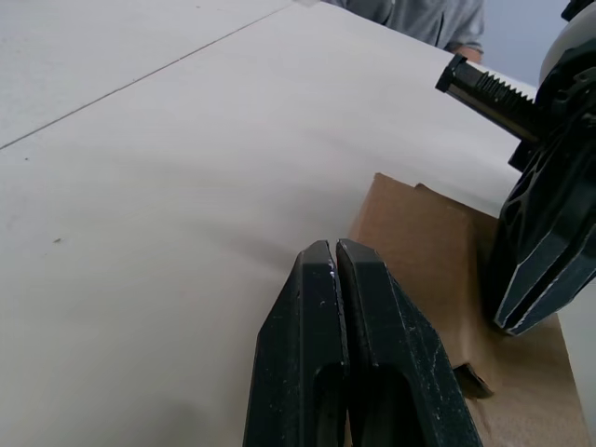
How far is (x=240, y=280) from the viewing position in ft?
0.487

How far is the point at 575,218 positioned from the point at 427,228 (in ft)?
0.130

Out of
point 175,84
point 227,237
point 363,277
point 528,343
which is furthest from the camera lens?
point 175,84

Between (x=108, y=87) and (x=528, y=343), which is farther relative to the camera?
(x=108, y=87)

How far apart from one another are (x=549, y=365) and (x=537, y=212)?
41 millimetres

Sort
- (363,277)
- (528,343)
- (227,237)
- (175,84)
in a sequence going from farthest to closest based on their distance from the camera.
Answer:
1. (175,84)
2. (227,237)
3. (528,343)
4. (363,277)

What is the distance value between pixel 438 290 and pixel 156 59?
0.252 metres

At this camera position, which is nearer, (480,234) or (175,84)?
(480,234)

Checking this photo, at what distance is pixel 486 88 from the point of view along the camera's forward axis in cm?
14.7

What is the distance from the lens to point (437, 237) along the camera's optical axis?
0.118 m

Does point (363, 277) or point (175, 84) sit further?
point (175, 84)

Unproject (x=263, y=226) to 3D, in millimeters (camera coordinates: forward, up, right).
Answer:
(172, -2, -17)

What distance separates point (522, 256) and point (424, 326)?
0.049 m

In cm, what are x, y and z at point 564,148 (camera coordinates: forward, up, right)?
(10.6, 2.2, 7.7)

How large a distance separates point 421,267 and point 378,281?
0.141ft

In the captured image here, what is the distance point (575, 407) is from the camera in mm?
91

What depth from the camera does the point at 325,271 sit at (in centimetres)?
7.4

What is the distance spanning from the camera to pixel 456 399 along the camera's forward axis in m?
0.056

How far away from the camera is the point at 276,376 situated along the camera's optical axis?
0.057 metres

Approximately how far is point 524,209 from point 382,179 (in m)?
0.049

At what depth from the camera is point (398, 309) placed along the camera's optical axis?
0.065 m

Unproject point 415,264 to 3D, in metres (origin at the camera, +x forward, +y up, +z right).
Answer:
(0.109, -0.012, 0.034)

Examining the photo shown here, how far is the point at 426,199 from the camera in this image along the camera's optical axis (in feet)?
0.435
